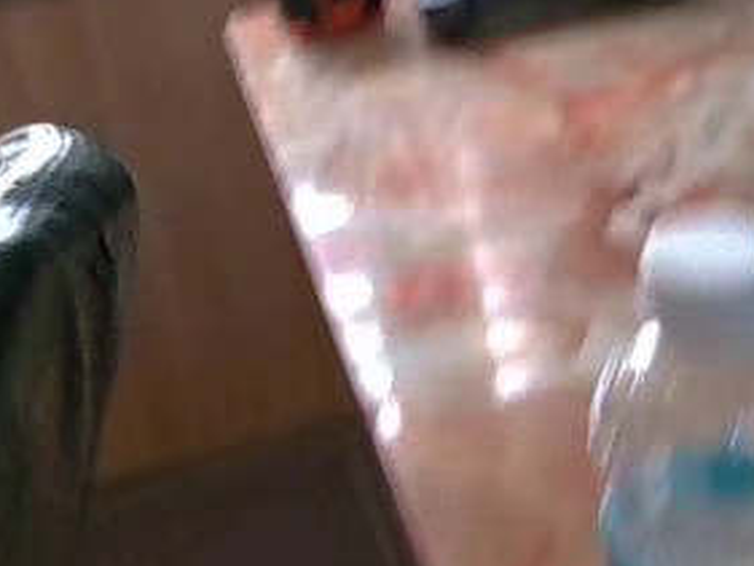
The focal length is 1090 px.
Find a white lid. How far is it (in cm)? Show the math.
Pixel: (707, 291)
Endpoints: (685, 215), (724, 354)
Size in the image = sqrt((724 - 685)^2 + (354 - 215)^2) = 144 px
Real size: about 3.0 cm
Depth = focal length * real size / size in the image = 1090 * 3.0 / 144 = 22.7 cm
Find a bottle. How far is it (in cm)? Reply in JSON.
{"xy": [725, 521], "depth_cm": 23.7}
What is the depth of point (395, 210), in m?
0.564
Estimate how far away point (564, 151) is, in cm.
59.4
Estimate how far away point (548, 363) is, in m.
0.424
